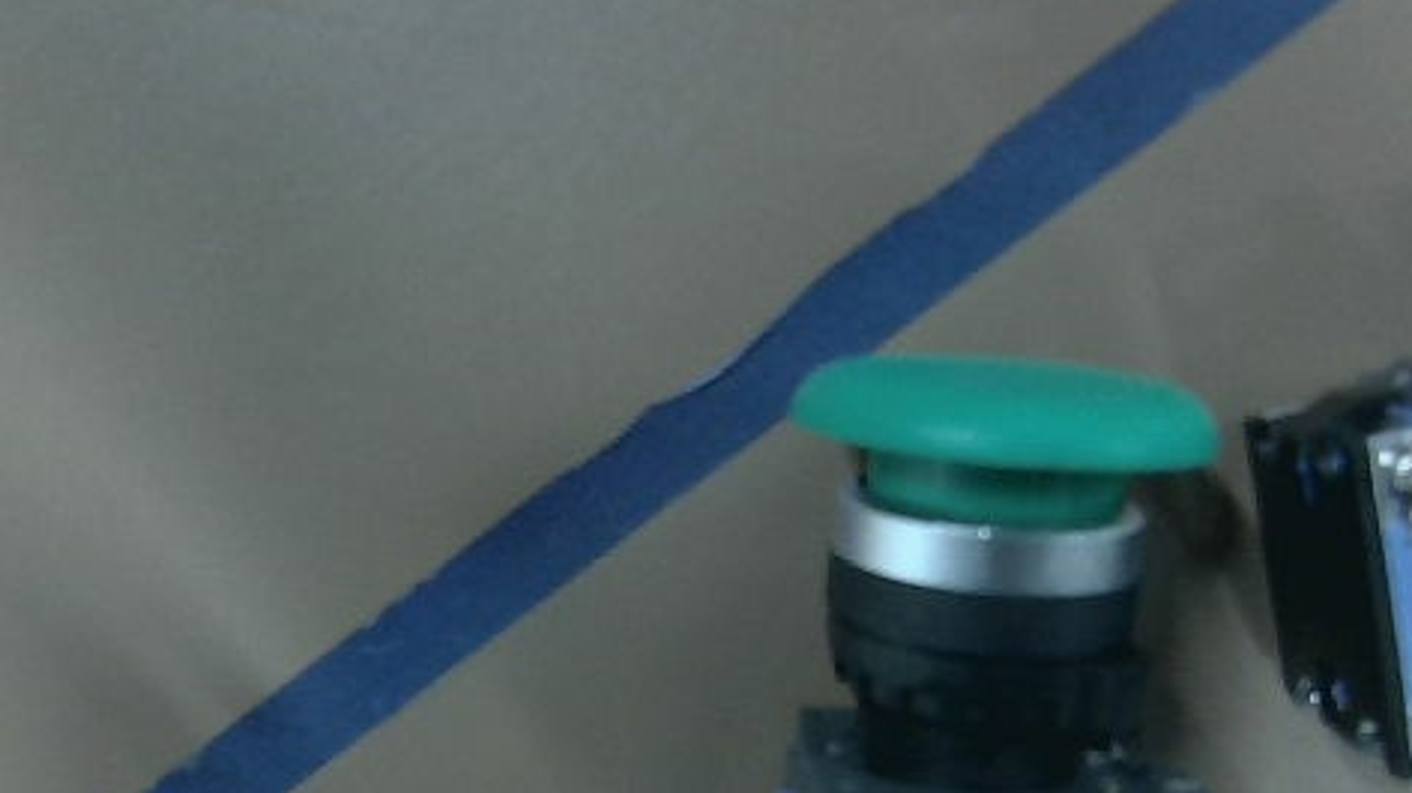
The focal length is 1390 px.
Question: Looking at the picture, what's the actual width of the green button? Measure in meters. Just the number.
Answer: 0.014

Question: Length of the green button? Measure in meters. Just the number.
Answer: 0.035

